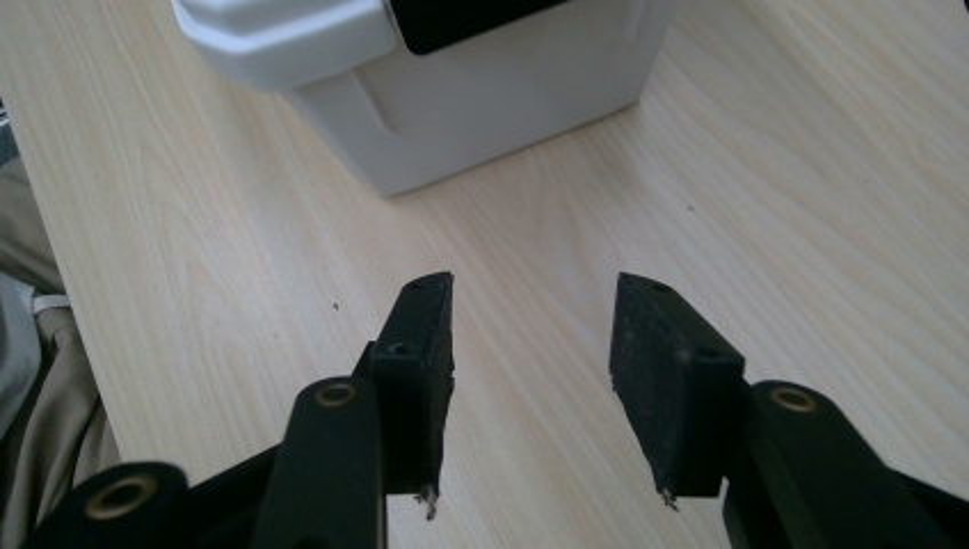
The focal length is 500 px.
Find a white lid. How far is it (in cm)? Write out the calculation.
Pixel: (277, 44)
Opposite edges: (195, 44), (394, 44)
Apparent size = 394 - 195 = 199 px
Actual size: about 5.4 cm
Distance = focal length * actual size / apparent size = 500 * 5.4 / 199 = 13.6 cm
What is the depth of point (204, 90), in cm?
29.6
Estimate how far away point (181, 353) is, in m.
0.256
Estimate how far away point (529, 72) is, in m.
0.197
